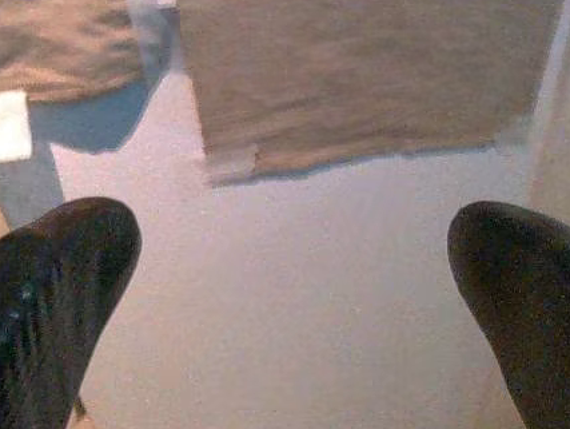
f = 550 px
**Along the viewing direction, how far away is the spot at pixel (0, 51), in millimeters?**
408

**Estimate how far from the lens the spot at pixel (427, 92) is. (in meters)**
0.518

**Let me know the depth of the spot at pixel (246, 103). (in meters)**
0.488

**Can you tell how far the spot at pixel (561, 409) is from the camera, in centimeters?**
7.8

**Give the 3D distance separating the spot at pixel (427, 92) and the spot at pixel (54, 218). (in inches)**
18.9

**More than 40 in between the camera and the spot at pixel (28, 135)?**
no

